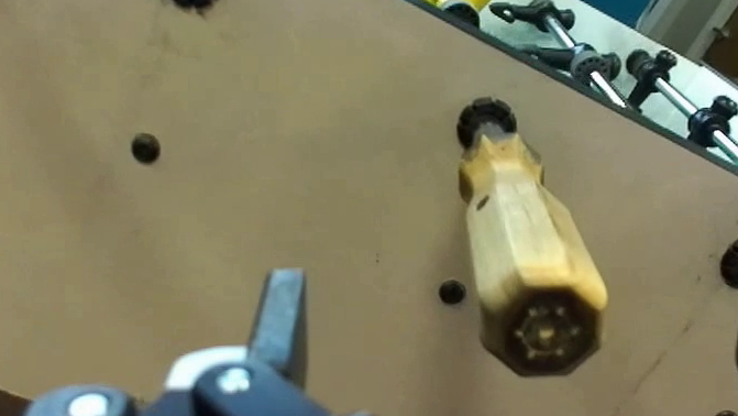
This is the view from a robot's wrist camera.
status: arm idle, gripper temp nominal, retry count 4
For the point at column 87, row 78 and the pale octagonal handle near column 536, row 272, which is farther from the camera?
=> point at column 87, row 78
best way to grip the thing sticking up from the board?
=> Across opposite flat sides
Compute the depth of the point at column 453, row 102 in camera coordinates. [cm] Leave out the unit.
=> 36.7
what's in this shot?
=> A wrist camera view of a brown board with dark round holes, a pale faceted handle standing out from it, part of a gripper in the foreground and some black and silver rod hardware in the top right corner.
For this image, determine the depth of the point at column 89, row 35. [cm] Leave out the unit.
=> 36.2
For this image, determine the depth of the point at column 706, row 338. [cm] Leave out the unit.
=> 41.3
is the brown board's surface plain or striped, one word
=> Plain
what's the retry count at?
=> The retry count is 4.
